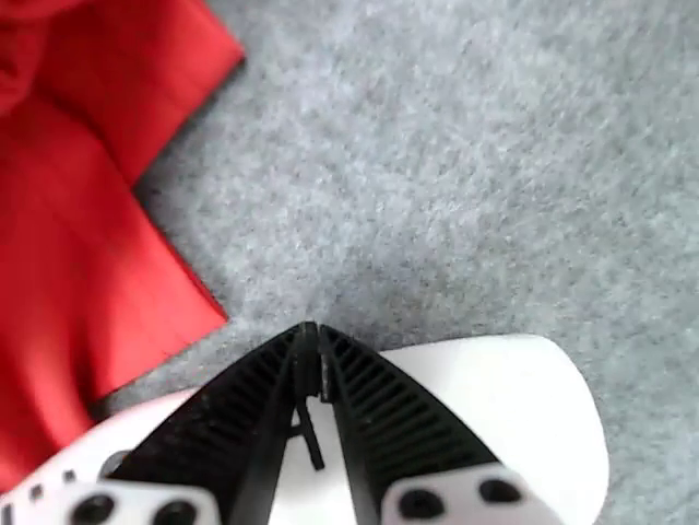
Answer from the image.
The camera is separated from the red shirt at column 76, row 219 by 12.8 cm.
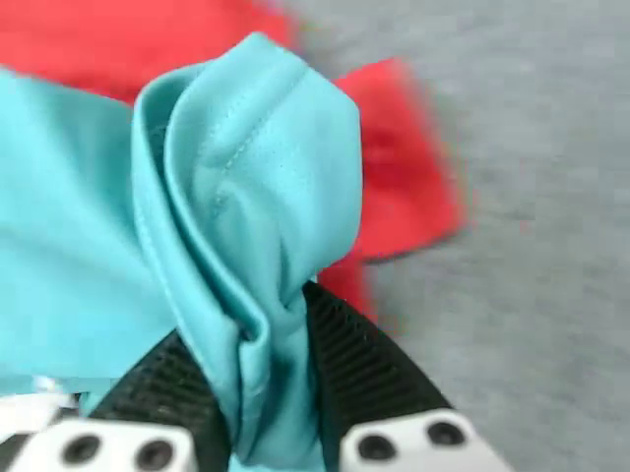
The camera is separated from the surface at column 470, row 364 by 25.3 cm.
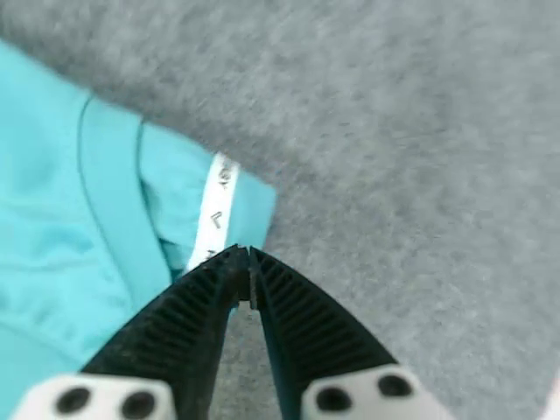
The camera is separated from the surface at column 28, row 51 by 16.8 cm.
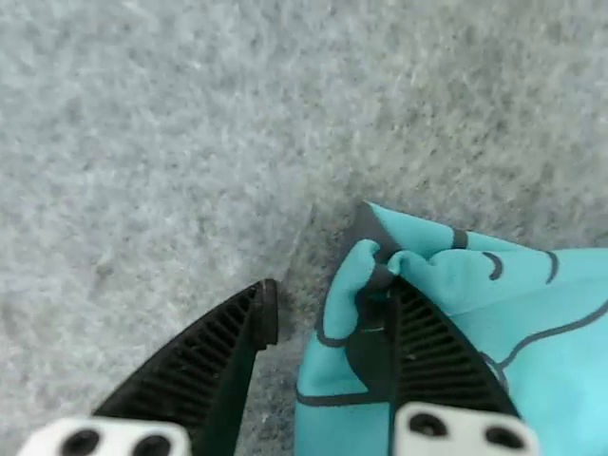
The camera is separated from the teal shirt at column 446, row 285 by 13.1 cm.
